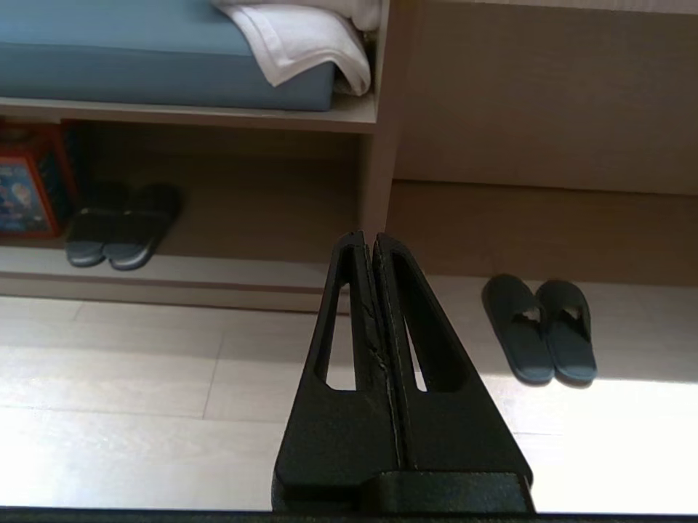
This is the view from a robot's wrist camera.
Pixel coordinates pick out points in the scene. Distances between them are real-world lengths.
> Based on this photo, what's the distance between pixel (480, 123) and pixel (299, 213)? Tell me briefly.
Looks like 21.7 inches.
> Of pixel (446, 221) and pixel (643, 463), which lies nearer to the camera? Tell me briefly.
Closer: pixel (643, 463)
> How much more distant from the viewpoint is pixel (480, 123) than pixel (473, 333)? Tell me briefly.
Something like 11.3 inches.
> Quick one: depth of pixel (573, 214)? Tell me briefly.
It's about 50.3 inches away.
